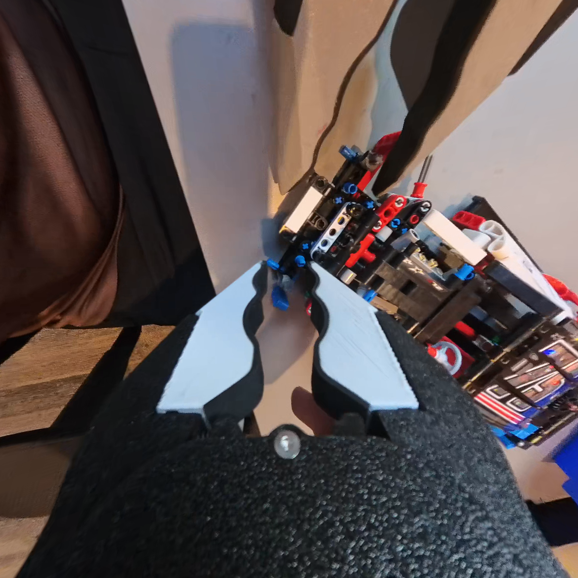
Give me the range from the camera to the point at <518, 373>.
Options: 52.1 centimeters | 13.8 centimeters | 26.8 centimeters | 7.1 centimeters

13.8 centimeters

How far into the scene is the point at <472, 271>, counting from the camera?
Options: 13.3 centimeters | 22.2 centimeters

13.3 centimeters

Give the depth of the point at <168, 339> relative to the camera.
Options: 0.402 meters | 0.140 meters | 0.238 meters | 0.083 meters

0.083 meters

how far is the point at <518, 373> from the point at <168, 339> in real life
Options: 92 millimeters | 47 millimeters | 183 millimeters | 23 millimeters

183 millimeters

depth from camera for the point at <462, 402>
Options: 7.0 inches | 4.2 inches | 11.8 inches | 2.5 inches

2.5 inches

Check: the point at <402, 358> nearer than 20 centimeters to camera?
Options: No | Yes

Yes

